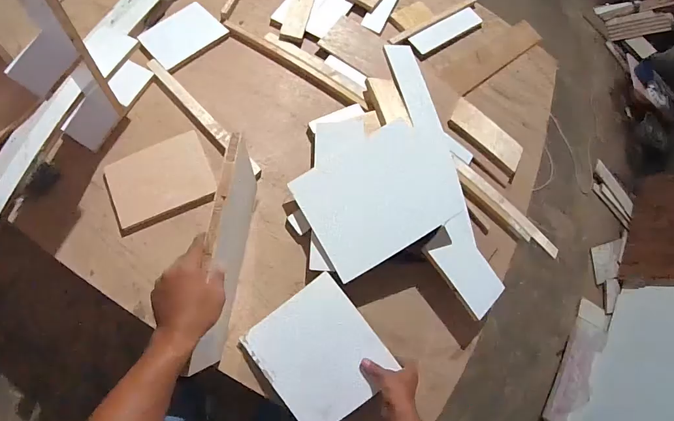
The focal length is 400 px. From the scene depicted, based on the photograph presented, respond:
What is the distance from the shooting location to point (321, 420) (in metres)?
0.656

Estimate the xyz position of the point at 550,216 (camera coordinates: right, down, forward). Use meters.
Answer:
(1.087, 0.008, 1.810)

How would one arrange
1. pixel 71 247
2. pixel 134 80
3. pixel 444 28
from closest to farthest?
pixel 71 247, pixel 134 80, pixel 444 28

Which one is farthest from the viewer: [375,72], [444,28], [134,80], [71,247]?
[444,28]

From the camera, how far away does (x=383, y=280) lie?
2.479 ft

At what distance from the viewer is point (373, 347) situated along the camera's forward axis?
0.685 m

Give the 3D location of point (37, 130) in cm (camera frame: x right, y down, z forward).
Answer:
(-63.5, -19.3, 68.2)

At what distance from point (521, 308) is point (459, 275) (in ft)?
4.112

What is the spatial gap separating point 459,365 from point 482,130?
0.521m

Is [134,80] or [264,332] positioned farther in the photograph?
[134,80]

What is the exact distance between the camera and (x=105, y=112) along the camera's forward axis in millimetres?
747

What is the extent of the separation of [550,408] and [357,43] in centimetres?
171.9

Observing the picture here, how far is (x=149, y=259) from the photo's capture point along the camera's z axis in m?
0.726

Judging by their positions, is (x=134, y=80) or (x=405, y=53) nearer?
(x=134, y=80)

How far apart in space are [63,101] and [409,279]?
83.3 centimetres

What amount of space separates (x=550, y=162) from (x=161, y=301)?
1943 millimetres

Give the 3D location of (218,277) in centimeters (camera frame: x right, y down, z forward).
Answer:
(-15.4, 8.8, 50.7)

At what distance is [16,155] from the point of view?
2.149 ft

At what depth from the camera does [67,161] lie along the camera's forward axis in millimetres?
722

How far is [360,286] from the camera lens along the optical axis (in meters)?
0.743

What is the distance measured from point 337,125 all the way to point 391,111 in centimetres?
13.0

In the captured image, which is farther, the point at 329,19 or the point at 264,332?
the point at 329,19

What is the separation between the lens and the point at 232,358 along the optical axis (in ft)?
2.281
